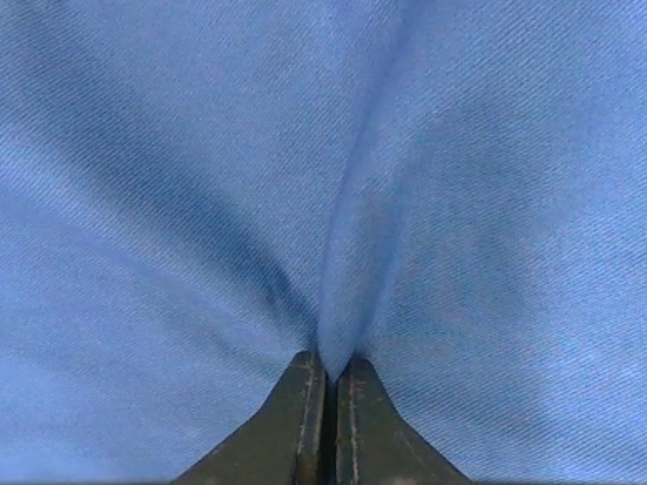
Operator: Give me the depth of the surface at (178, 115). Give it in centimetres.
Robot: The depth is 14.8 centimetres.
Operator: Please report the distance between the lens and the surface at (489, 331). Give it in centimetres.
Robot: I'd estimate 13.8 centimetres.
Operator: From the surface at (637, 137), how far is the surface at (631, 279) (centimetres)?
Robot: That's roughly 2.6 centimetres.
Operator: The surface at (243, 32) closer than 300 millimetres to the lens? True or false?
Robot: True
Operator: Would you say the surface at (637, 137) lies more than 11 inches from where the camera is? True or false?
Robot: False
